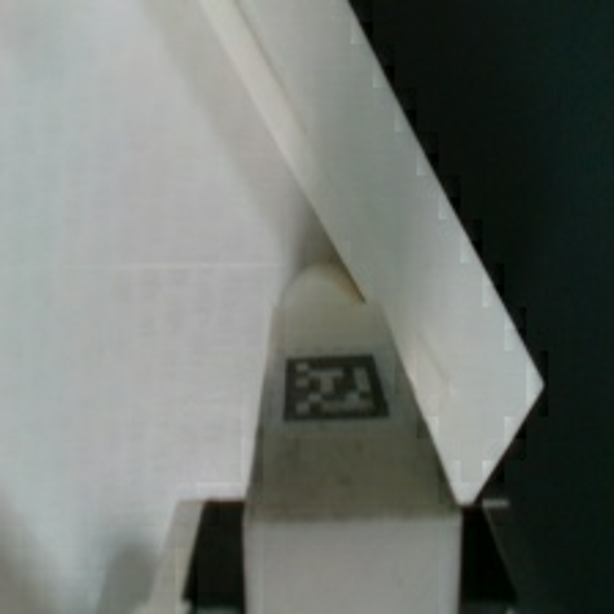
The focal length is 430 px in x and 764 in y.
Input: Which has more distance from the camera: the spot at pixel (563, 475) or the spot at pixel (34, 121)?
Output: Looks like the spot at pixel (563, 475).
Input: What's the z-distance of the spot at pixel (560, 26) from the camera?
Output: Around 5.4 inches.
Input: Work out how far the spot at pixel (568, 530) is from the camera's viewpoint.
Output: Maybe 6.4 inches.
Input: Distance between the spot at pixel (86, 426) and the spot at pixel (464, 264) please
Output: Roughly 5.1 inches in a straight line.
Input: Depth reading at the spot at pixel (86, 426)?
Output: I'd say 6.1 inches.
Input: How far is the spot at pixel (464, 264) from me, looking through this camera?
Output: I'd estimate 4.8 inches.
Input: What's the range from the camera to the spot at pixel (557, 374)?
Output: About 6.1 inches.
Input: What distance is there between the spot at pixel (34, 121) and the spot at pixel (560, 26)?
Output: 6.6 inches
